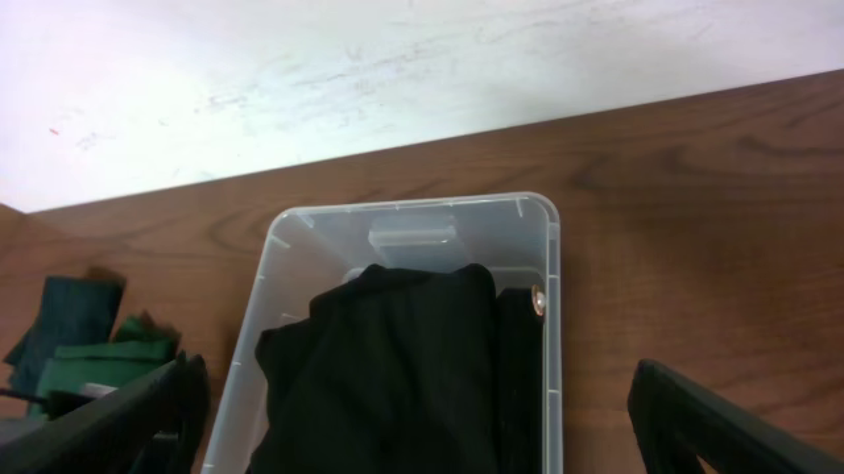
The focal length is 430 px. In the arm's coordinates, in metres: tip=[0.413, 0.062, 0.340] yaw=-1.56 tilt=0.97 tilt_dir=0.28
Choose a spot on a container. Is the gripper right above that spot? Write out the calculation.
Container: at (493, 231)
Spot straight below the gripper: (542, 438)
Error right in the image ≈ -0.026 m
Error up in the image ≈ 0.177 m
Image right, in the arm's axes = (cos(yaw), sin(yaw)) = (cos(-1.56), sin(-1.56)) = (0.011, -1.000)
Image up, in the arm's axes = (-sin(yaw), cos(yaw)) = (1.000, 0.011)
Move = error right × image right + error up × image up = -0.026 × (0.011, -1.000) + 0.177 × (1.000, 0.011) = (0.177, 0.028) m
Goal = tip + move = (0.413, 0.062) + (0.177, 0.028) = (0.590, 0.090) m
Distance to move = √(0.177² + 0.028²) = 0.179 m
Lined up (within 0.02 m)? 0.179 ≥ 0.02, so no
